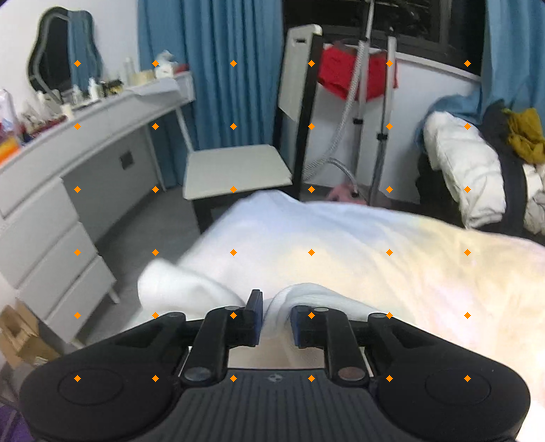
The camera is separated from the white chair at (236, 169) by 1064 millimetres.
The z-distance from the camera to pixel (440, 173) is 901 millimetres.
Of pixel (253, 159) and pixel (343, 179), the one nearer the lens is pixel (253, 159).
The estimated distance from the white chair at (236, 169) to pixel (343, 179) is 658 millimetres.
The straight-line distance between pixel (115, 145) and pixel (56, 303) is 1035 millimetres.
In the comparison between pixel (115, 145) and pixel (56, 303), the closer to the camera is pixel (56, 303).
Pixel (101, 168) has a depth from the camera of 1291 millimetres.
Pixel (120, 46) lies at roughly 1138 millimetres from the camera.
